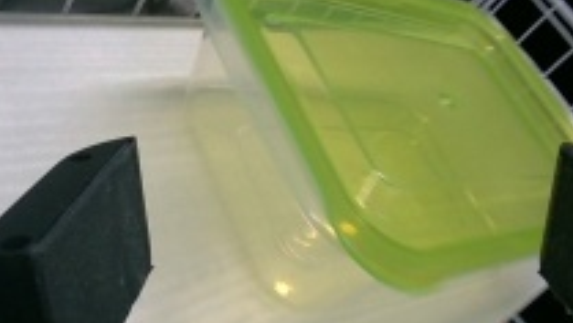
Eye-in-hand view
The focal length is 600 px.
What's the range from the camera to the point at (108,247) in centimetres?

9.4 cm

Work out how far the point at (12,253) is from the camera's viewpoint. I need it in centimetres.

7.2 cm

How far back from the lens is the point at (165,119) in centimetres?

45.4 cm

Do you think the point at (45,99) or the point at (568,209) is closer to the camera?

the point at (568,209)

How far apart are the point at (12,253) and the point at (568,258) in real space, point to point in centimetres?

8.8 cm

Give me the range from the camera to the point at (86,286). I need it in centimetres.

8.5 cm

Can you estimate how far the point at (165,119) is from the point at (108,247) in centimetres?

36.8 cm

